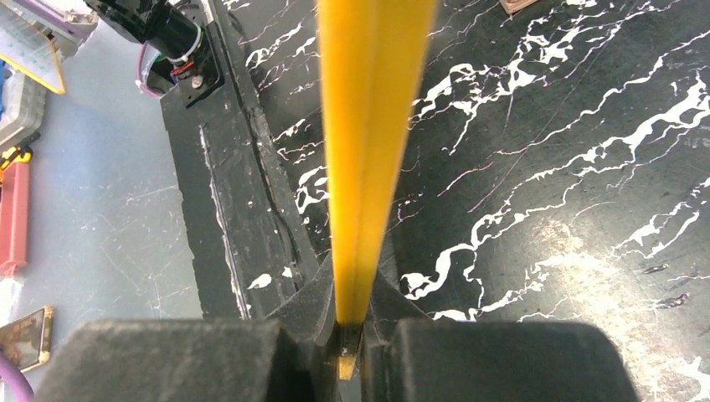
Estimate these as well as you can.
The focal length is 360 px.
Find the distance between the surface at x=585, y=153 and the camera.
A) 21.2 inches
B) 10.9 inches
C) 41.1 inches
B
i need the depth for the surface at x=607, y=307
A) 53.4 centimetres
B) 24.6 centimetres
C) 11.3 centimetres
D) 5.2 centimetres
B
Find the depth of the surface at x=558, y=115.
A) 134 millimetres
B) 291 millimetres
B
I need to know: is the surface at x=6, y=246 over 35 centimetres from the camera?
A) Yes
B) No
A
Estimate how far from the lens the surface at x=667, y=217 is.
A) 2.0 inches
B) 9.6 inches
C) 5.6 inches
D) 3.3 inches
B
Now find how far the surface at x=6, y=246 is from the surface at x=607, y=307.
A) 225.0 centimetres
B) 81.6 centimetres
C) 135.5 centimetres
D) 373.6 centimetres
B
